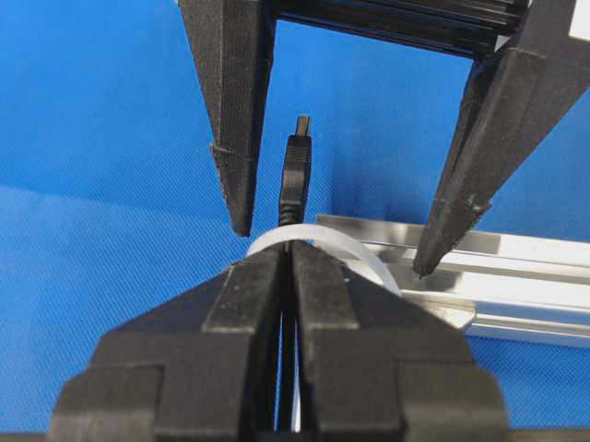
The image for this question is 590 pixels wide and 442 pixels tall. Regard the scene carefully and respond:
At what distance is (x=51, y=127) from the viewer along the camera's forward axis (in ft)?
0.844

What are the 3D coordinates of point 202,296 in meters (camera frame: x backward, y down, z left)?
(-0.110, 0.012, 0.016)

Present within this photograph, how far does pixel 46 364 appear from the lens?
0.201 m

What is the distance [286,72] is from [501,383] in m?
0.165

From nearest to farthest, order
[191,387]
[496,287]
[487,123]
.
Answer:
[191,387]
[487,123]
[496,287]

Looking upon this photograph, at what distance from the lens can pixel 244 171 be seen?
153 millimetres

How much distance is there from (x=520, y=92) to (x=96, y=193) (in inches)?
6.69

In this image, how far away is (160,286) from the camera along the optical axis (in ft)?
0.717

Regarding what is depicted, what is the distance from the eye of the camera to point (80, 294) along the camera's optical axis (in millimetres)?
216

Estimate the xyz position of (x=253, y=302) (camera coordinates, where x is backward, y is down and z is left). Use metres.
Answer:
(-0.107, 0.013, 0.007)

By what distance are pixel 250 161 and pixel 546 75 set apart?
0.070 metres

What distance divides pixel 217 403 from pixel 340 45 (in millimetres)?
245

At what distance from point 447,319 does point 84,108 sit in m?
0.179

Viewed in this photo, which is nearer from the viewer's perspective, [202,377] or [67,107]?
[202,377]

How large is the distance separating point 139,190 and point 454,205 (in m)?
0.139

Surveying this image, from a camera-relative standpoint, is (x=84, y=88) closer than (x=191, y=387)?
No

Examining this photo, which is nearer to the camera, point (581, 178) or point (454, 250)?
point (454, 250)

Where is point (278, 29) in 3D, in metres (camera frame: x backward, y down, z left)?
(-0.297, -0.099, 0.006)

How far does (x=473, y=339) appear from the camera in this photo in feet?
0.697

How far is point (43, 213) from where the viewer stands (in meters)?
0.233

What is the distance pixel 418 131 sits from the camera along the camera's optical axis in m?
0.264

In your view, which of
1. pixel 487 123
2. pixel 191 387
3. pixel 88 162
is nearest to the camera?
pixel 191 387

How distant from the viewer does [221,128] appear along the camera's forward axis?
0.145 meters
